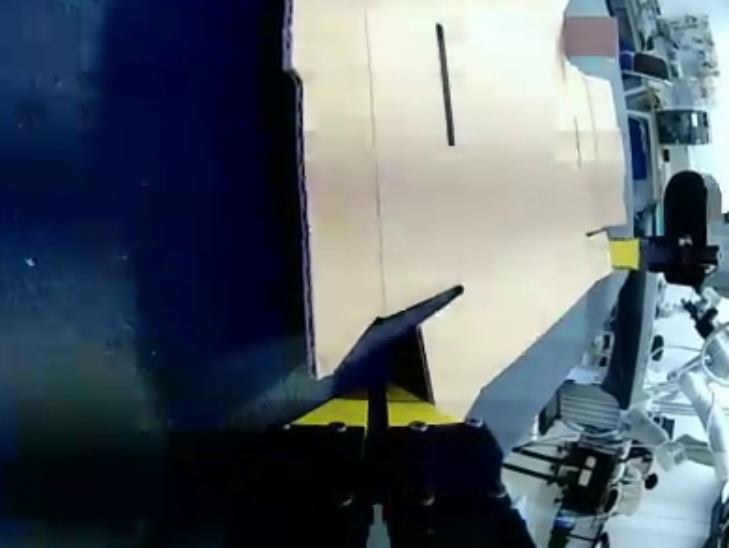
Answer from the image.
(1) delta depth the point at x=550, y=500 vs the point at x=681, y=72? [cm] Round it. Say it as you would aloud.
Solution: Eighty-three centimetres
(2) What distance is the point at x=677, y=186 from the camera at? [cm] Round it. Say it as you would aloud.
Solution: Twenty-nine centimetres
(3) Has the point at x=655, y=167 got more than 600 centimetres of space between it and the camera? (Y/N)
Solution: N
(4) Tell me the distance between the camera and the point at x=475, y=378. [cm] Round it. Say it as you would aloud.
Solution: Fourteen centimetres
(5) If I'm looking through this camera, how far away is the point at x=460, y=92? [cm] Round it. Say it as you would aloud.
Solution: Twelve centimetres
(6) Need depth of the point at x=505, y=234 from the camera. [cm] Round it. Say it as you would aloud.
Solution: Fifteen centimetres
(7) Please give distance of the point at x=550, y=500 from the point at x=475, y=378. [cm] Round it. Say it as you would aloud.
Solution: Five hundred one centimetres
(8) Estimate the true distance between the point at x=505, y=234 and the point at x=677, y=186. [cm] Round it. Say it as you would aloud.
Solution: Thirty centimetres
